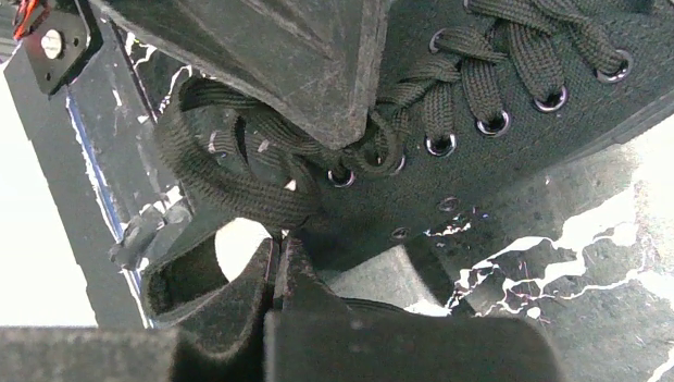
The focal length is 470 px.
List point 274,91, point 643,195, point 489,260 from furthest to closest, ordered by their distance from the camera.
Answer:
1. point 489,260
2. point 643,195
3. point 274,91

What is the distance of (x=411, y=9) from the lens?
6.62 inches

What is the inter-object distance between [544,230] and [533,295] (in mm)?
26

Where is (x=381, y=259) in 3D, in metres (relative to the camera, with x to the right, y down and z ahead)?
(0.020, 0.031, 0.216)

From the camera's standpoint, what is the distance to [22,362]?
0.03 metres

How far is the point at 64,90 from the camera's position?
32.0 cm

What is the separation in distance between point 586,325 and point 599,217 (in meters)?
0.04

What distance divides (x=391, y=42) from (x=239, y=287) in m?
0.11

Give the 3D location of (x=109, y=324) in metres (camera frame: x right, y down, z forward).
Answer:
(-0.158, 0.093, 0.316)

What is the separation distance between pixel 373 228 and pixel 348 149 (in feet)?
0.09

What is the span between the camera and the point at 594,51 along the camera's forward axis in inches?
5.01

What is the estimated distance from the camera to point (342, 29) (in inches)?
4.20

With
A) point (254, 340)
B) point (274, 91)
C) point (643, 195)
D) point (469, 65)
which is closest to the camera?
point (254, 340)

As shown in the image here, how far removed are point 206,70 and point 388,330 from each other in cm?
9.3

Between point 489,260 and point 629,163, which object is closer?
point 629,163

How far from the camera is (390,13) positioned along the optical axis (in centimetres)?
17.3

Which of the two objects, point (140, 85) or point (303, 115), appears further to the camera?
point (140, 85)

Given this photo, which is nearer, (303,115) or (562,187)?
(303,115)

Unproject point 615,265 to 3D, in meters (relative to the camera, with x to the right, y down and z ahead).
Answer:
(0.099, 0.026, 0.174)

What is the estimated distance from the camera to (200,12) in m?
0.11

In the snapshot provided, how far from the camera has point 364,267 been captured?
0.22 m

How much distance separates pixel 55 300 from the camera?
34.6 cm

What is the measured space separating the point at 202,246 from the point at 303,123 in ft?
0.31
